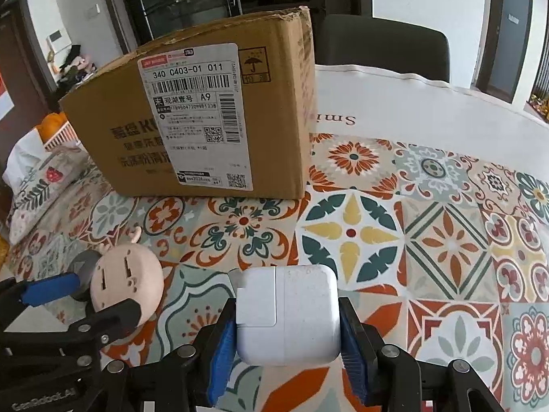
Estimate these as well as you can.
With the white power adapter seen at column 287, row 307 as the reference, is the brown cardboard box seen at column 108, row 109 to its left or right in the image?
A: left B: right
A
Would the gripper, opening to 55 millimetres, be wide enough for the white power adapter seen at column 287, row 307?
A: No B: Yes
B
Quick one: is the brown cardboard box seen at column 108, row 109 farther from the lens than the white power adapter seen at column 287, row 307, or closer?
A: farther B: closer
A
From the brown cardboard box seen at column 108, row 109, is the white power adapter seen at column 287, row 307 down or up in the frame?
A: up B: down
B
